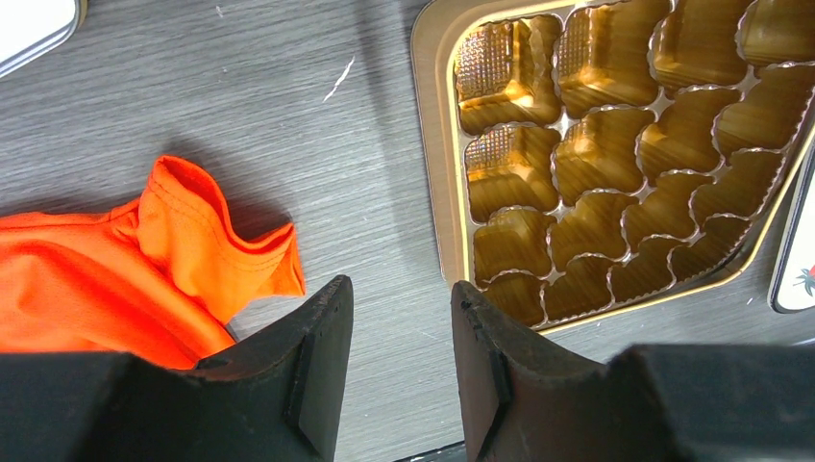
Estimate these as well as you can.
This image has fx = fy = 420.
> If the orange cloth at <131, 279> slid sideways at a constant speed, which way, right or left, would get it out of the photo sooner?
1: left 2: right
1: left
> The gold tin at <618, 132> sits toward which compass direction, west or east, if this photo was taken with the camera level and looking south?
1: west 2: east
1: west
